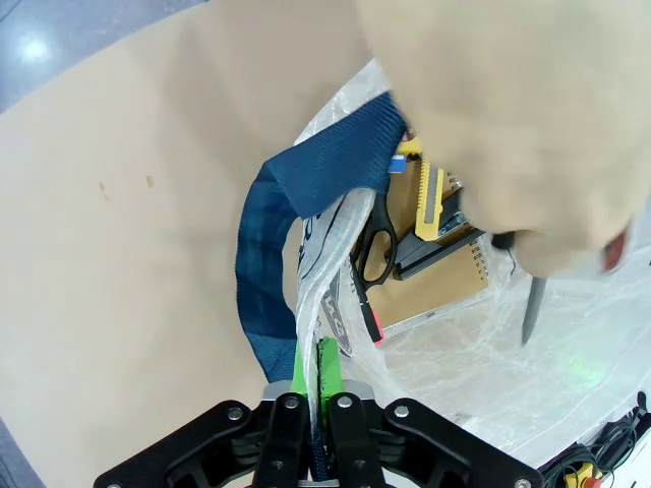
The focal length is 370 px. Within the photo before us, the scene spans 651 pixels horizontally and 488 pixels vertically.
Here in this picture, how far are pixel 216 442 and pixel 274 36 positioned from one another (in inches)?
16.38

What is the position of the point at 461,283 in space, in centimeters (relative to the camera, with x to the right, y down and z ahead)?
(15.9, 4.0, 40.9)

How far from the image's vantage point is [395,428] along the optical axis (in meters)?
0.09

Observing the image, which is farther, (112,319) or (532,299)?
(532,299)

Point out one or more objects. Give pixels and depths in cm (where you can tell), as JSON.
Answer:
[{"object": "yellow utility knife", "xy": [430, 198], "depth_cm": 35.3}, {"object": "navy handle", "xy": [286, 233]}, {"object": "brown notebook", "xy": [440, 283], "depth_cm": 40.6}]

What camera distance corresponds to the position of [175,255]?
366mm

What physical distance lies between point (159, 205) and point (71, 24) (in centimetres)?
29.4

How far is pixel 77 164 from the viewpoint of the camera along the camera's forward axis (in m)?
0.35

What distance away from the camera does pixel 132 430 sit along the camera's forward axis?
1.187ft

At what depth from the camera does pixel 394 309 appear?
1.309 ft

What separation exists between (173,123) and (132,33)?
0.470 feet

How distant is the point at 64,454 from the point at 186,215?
0.37 m

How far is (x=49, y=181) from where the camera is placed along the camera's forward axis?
0.34 meters

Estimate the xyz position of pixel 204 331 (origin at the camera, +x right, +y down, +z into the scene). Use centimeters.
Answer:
(-12.9, 8.9, 37.3)

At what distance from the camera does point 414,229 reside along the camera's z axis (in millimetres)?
358

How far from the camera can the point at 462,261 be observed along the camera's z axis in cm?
40.6
